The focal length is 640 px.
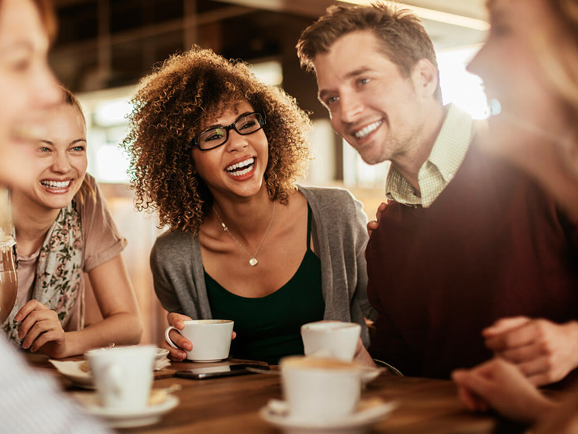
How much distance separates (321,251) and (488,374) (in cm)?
102

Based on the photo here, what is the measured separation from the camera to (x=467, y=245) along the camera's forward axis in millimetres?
1427

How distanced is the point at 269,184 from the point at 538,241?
3.16 feet

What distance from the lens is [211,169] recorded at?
6.42 ft

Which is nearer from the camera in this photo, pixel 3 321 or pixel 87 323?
pixel 3 321

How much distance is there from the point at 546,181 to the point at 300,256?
3.76ft

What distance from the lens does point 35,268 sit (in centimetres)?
194

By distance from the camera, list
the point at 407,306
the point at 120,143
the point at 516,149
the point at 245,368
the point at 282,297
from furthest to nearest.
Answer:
1. the point at 120,143
2. the point at 282,297
3. the point at 407,306
4. the point at 245,368
5. the point at 516,149

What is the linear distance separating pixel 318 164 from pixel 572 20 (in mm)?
5221

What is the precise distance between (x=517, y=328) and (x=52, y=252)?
1.42 m

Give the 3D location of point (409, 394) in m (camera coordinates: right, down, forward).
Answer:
(0.19, 0.28, 1.02)

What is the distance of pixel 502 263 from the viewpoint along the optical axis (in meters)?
1.34

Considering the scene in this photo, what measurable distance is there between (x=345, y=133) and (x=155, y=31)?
474 cm

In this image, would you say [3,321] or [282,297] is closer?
[3,321]

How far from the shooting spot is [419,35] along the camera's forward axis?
173 cm

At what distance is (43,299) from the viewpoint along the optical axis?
1.90 m

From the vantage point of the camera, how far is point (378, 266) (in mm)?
1668

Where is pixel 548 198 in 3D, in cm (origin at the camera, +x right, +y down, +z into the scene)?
(52, -4, 130)

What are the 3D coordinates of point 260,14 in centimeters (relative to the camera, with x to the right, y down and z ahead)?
(-25, -176, 555)

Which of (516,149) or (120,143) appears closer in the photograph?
(516,149)

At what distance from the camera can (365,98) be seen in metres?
1.64

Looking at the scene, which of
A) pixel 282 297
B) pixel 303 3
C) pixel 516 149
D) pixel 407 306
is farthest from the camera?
pixel 303 3

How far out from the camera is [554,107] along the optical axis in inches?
32.2
